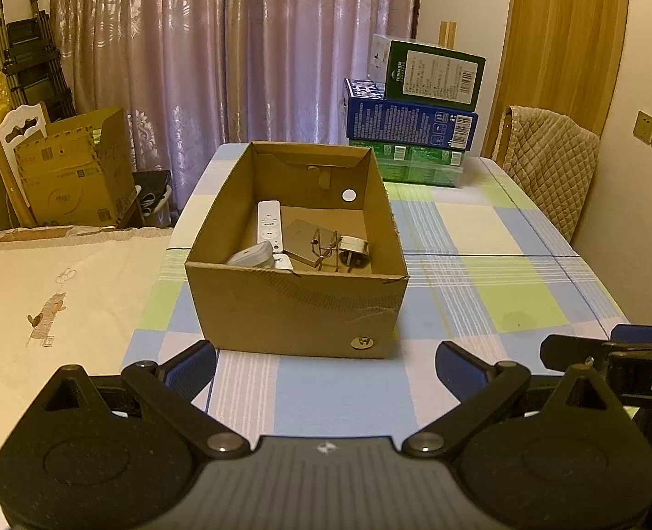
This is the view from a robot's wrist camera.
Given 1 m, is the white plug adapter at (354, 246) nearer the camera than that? yes
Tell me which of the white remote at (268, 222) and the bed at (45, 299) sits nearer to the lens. The white remote sits closer.
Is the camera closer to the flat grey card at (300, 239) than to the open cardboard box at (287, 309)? no
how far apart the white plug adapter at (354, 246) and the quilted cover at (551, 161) Around 0.809 m, point to point.
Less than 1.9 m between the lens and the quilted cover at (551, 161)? yes
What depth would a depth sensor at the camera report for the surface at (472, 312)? It's roughly 0.461 m from the lens.
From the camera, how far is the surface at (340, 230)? The depth is 0.590 m.
